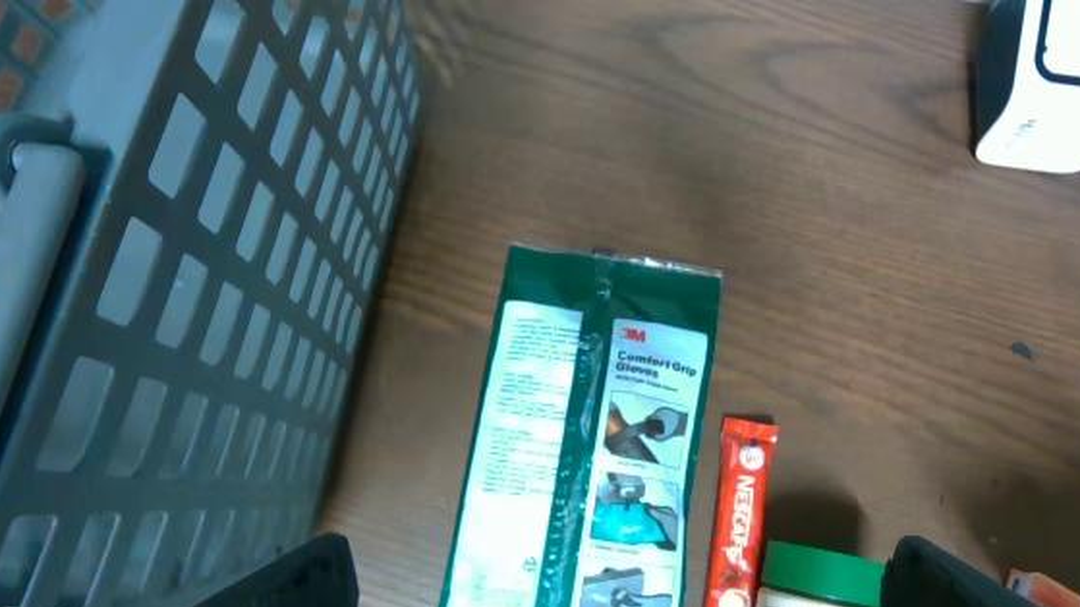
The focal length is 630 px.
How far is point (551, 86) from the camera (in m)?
0.443
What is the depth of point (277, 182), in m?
0.217
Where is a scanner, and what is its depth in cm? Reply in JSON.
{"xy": [1065, 78], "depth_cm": 39.3}
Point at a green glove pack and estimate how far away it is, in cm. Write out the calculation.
Position in the image: (594, 464)
Opposite edges: (466, 469), (690, 495)
Size in the image = √((690 - 466)² + (495 - 469)²) = 226 px
Real size ≈ 13.2 cm
Distance from the camera = focal length · real size / size in the image = 630 · 13.2 / 226 = 36.8 cm
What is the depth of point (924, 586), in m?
0.083
